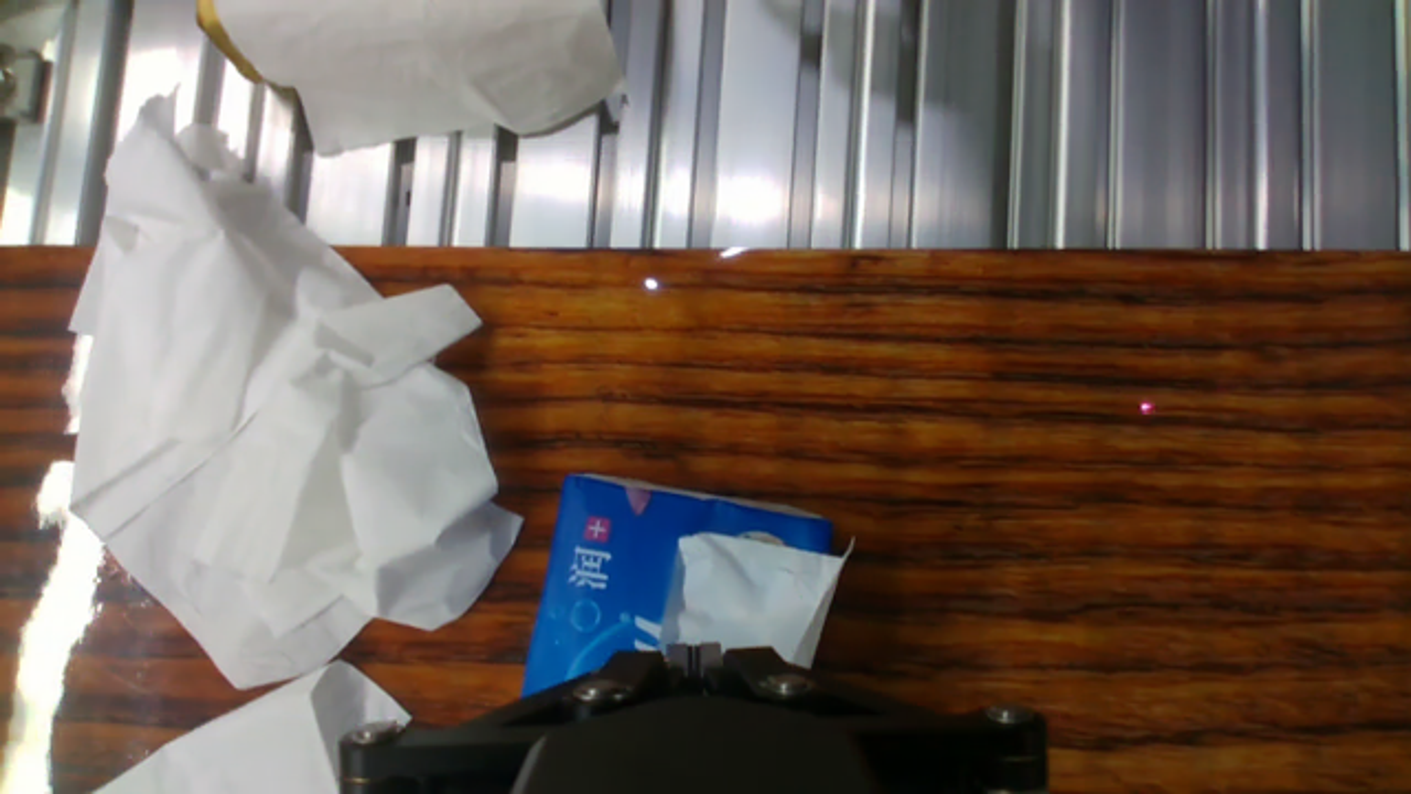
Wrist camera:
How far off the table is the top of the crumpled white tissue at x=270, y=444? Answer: Approx. 1.6 inches
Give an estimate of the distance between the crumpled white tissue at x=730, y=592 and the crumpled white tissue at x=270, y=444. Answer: Approx. 7.0 inches
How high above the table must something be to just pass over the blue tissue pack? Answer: Approx. 1.9 inches
